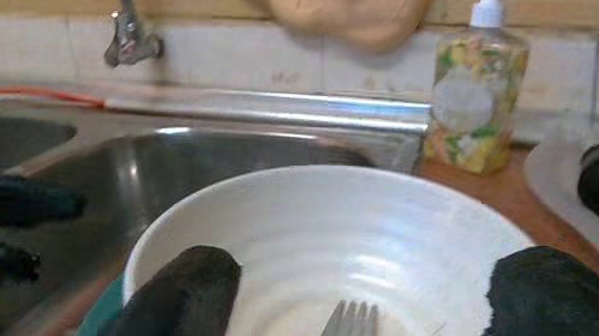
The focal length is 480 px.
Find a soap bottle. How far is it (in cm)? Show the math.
Position in the image: (480, 66)
Edge pixels: (438, 59), (524, 71)
Span in pixels = √((524 − 438)² + (71 − 59)²) = 87 px
True span ≈ 7.8 cm
Distance = focal length × true span ÷ span in pixels = 480 × 7.8 ÷ 87 = 43.0 cm
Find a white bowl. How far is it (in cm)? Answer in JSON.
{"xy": [318, 235], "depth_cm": 25.9}
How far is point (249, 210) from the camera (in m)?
0.247
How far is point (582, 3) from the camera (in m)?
0.497
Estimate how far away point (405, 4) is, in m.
0.530
